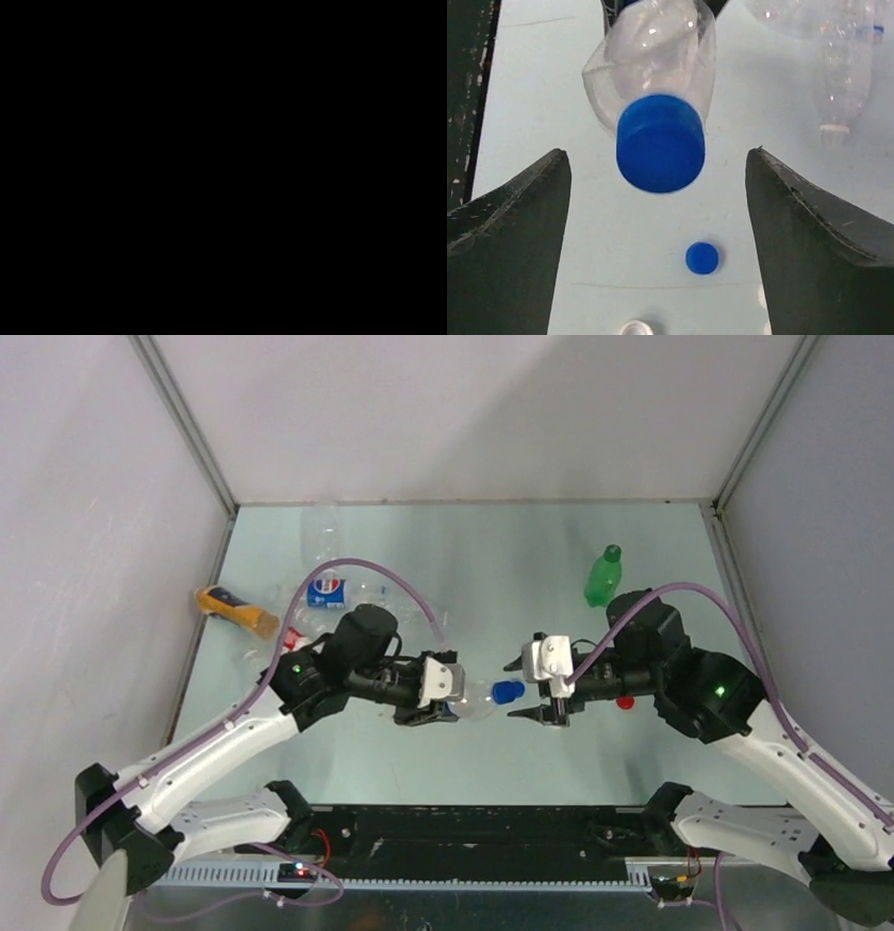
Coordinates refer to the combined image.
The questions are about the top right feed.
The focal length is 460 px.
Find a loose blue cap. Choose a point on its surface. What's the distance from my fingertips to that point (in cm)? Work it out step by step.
Where the fingertips would meet: at (656, 157), depth ~ 14.9 cm
Loose blue cap: at (702, 258), depth ~ 43.6 cm
Forward = object depth - fingertip depth = 43.6 - 14.9 = 28.7 cm
Right of the fingertips ~ 4.2 cm
Down from the fingertips ~ 13.0 cm
Total distance = sqrt(forward**2 + right**2 + down**2) = sqrt(28.7**2 + 4.2**2 + 13.0**2) = 31.8 cm
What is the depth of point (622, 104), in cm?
18.6
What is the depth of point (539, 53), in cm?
45.3
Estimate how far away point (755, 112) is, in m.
0.506
